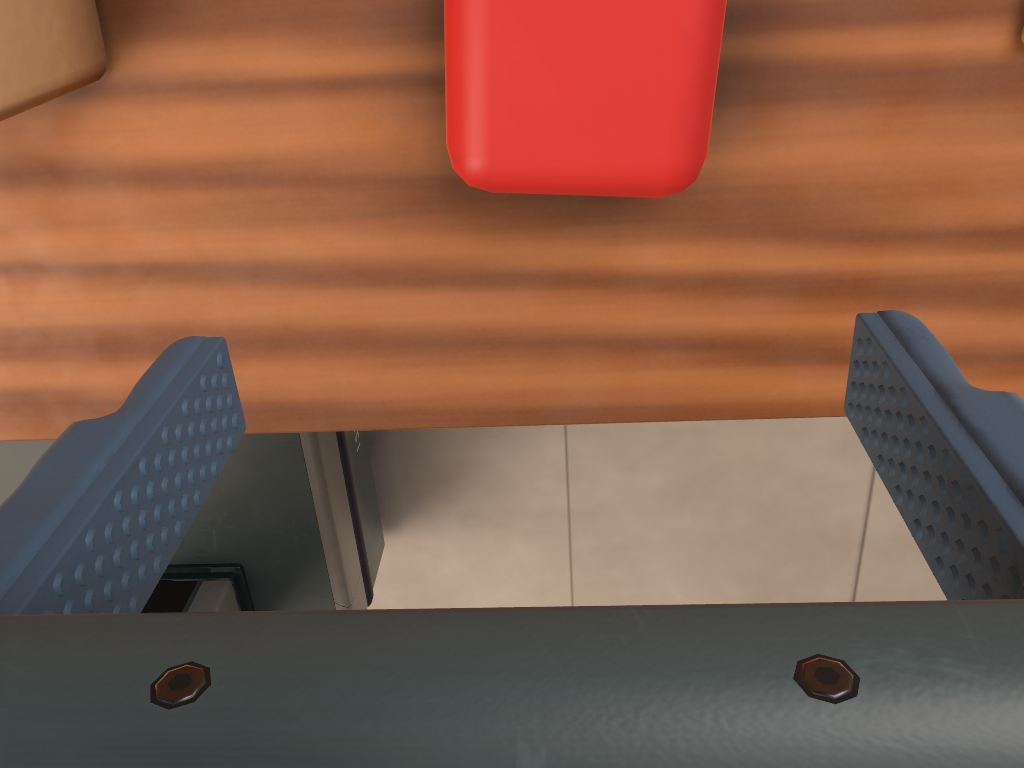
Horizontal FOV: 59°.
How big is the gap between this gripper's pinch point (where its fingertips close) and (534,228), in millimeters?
239

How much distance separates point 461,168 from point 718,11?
10.5 cm

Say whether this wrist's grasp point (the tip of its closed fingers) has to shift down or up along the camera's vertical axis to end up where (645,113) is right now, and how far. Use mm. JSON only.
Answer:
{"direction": "up", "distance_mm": 94}

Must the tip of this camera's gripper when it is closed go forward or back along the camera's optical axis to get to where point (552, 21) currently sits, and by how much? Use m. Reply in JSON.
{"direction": "forward", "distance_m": 0.142}

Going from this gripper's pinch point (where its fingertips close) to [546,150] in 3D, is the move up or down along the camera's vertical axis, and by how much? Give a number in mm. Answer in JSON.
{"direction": "up", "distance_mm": 83}

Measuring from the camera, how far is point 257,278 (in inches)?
16.19

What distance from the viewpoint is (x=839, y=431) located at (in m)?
1.291

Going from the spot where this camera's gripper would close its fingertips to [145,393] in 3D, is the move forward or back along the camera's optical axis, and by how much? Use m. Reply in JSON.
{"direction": "back", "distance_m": 0.020}

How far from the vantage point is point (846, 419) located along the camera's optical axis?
128.1cm

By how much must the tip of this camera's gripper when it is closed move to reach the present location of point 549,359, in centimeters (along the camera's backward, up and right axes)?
(-26.1, 1.0, 1.3)

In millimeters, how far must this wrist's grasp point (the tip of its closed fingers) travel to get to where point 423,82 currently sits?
239

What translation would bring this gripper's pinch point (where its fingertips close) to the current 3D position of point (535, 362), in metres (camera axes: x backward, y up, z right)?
(-0.262, 0.008, 0.007)

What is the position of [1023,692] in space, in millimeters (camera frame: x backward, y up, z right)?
(-66, -23, 38)

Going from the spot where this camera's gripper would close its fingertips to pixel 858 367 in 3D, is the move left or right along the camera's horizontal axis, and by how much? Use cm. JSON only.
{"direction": "right", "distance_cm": 5.5}

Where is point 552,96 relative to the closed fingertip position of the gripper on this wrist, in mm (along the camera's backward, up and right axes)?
(-154, 99, 10)

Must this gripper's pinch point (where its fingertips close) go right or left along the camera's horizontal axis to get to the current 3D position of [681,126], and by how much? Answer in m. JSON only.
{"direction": "right", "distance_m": 0.056}

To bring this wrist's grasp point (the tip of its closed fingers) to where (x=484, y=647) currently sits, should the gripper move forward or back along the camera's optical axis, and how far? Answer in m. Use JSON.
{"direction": "back", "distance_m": 0.091}

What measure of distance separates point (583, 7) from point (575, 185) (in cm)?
6.2

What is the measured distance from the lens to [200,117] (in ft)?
1.237

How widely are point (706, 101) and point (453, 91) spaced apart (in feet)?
0.299
